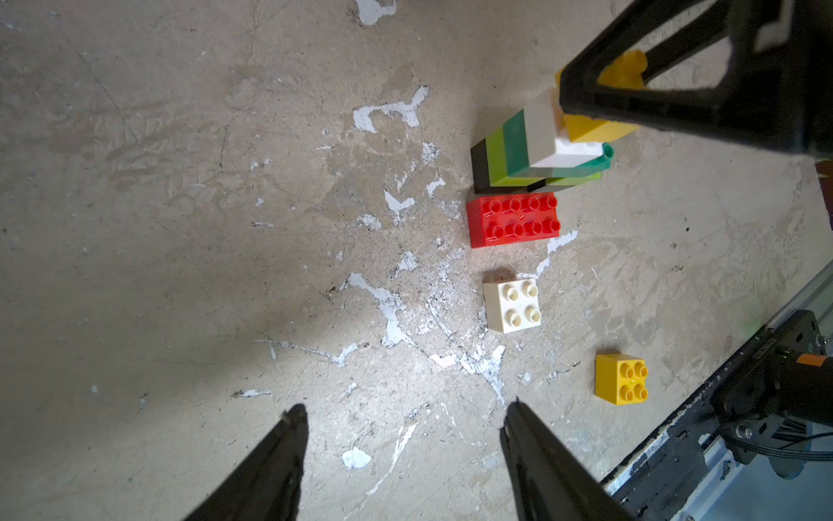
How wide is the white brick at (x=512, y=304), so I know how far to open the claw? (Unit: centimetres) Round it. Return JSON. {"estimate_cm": 4}
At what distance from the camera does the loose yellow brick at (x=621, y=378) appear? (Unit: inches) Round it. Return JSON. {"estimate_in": 9}
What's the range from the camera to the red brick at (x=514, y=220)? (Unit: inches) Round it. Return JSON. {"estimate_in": 8}
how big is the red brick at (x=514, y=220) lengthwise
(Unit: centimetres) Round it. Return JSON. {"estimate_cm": 7}
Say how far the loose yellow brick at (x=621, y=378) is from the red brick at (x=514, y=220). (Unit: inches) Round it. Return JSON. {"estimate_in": 6}
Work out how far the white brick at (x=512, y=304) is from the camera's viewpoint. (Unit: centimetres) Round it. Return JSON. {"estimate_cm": 20}
